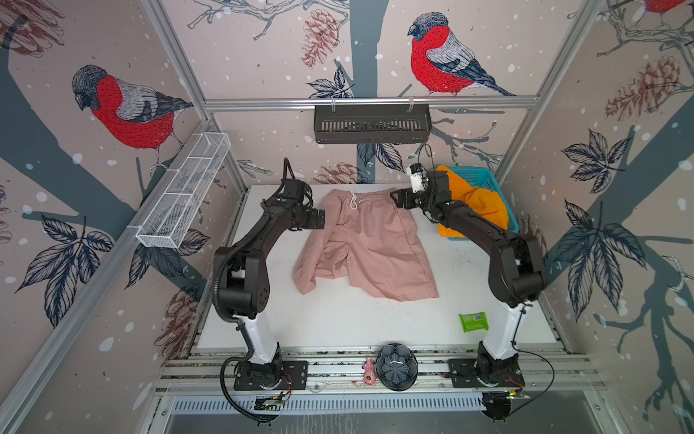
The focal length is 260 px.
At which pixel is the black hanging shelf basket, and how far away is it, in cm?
(410, 123), 95.5 cm
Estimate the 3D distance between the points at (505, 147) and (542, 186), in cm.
25.4
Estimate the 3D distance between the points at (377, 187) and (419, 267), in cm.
42.6
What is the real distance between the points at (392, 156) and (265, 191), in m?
0.608
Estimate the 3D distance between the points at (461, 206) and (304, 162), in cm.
72.3
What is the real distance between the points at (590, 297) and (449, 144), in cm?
69.6
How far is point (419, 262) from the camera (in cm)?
95.5
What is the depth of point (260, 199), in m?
1.199
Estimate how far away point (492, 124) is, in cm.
103.7
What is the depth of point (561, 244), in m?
0.852
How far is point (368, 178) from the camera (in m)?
1.239
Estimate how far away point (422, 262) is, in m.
0.958
